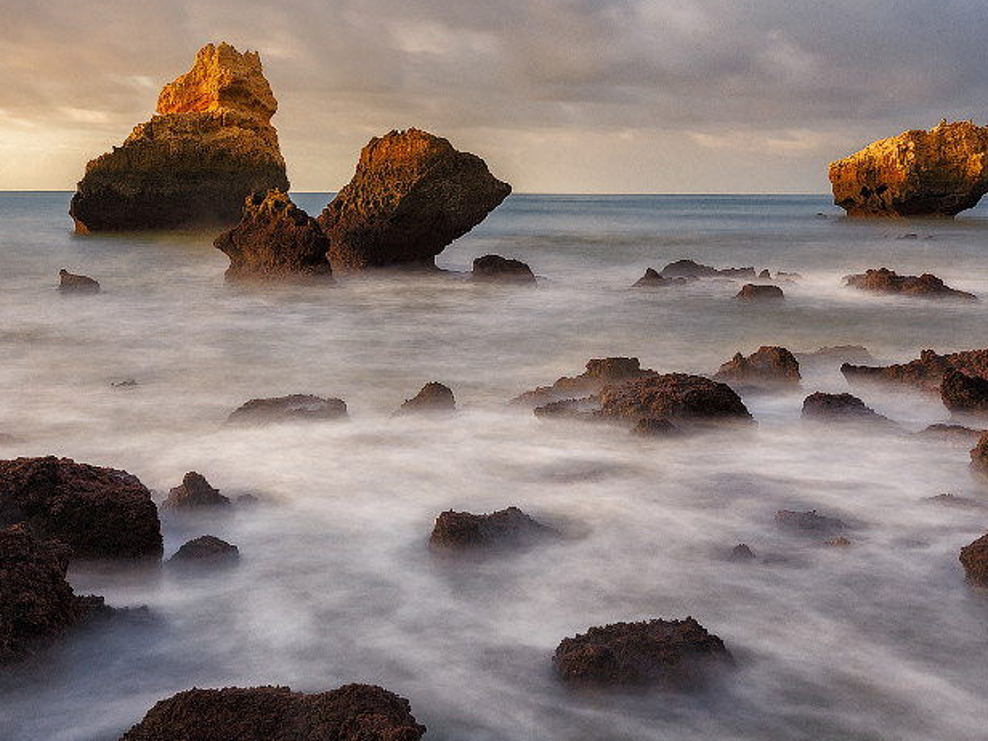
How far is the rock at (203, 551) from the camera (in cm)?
473.8
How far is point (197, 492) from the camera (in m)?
5.586
